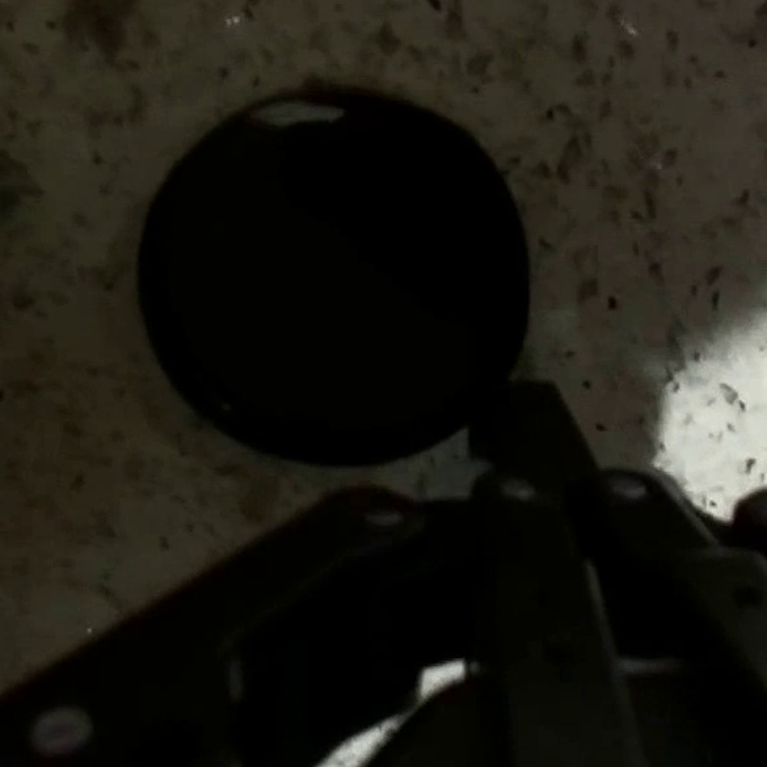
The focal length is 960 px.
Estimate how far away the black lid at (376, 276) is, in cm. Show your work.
Real size ≈ 7.6 cm
Opposite edges: (138, 276), (529, 276)
Size in the image = 529 - 138 = 391 px
Depth = focal length · real size / size in the image = 960 · 7.6 / 391 = 18.7 cm
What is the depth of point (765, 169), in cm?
17.7
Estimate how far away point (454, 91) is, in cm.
17.8
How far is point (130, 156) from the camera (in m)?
0.190
